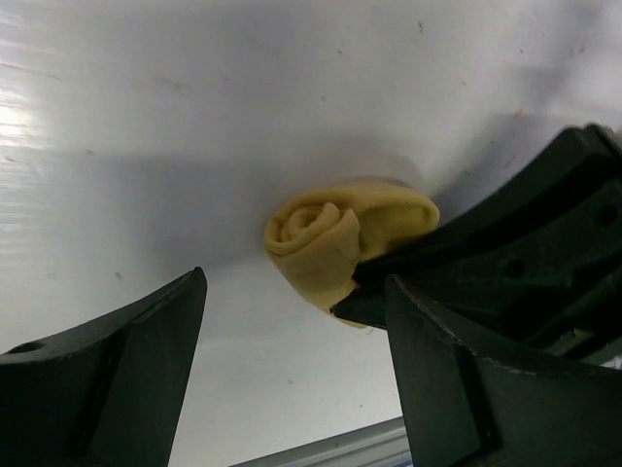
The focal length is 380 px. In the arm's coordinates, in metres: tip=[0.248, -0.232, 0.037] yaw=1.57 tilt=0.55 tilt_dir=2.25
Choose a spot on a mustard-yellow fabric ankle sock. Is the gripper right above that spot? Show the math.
Mustard-yellow fabric ankle sock: pixel (331, 229)
Where the gripper would land: (284, 266)
Error right in the image ≈ 0.018 m
Error up in the image ≈ 0.017 m
Image right, in the arm's axes = (cos(yaw), sin(yaw)) = (cos(1.57), sin(1.57)) = (0.001, 1.000)
Image up, in the arm's axes = (-sin(yaw), cos(yaw)) = (-1.000, 0.001)
Move = error right · image right + error up · image up = 0.018 · (0.001, 1.000) + 0.017 · (-1.000, 0.001) = (-0.017, 0.018) m
Goal = tip + move = (0.248, -0.232) + (-0.017, 0.018) = (0.231, -0.214) m
Distance to move = √((-0.017)² + 0.018²) = 0.025 m
Lined up (within 0.02 m)? 0.025 ≥ 0.02, so no
